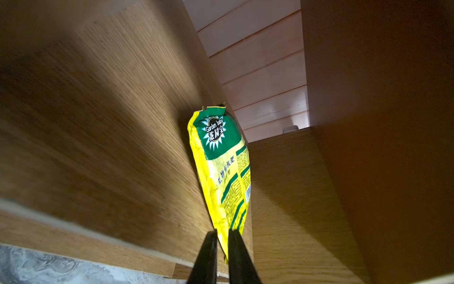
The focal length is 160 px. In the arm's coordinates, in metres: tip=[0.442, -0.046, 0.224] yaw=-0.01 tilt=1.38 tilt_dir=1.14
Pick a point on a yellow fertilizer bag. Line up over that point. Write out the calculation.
Yellow fertilizer bag: at (216, 140)
Going straight down, the gripper lands at: (171, 240)
Gap right in the image ≈ 0.002 m
Gap up in the image ≈ 0.072 m
Image right, in the arm's axes = (cos(yaw), sin(yaw)) = (cos(-0.01), sin(-0.01)) = (1.000, -0.010)
Image up, in the arm's axes = (-sin(yaw), cos(yaw)) = (0.010, 1.000)
Move = gap right × image right + gap up × image up = 0.002 × (1.000, -0.010) + 0.072 × (0.010, 1.000) = (0.003, 0.072) m
Target = tip + move = (0.442, -0.046) + (0.003, 0.072) = (0.445, 0.026) m
Distance to move = √(0.003² + 0.072²) = 0.072 m
Lined up before moving (within 0.02 m)? 0.072 ≥ 0.02, so no
